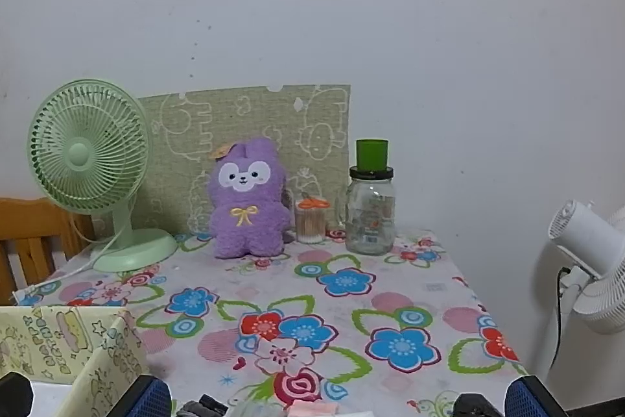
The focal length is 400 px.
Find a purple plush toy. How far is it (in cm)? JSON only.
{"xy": [249, 219], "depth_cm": 64.2}
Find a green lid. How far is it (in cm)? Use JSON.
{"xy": [372, 152], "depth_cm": 61.3}
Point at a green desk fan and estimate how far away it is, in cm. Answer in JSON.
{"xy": [87, 134], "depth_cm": 48.5}
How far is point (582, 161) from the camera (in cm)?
76.1
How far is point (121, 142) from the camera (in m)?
0.51
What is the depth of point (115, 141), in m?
0.51
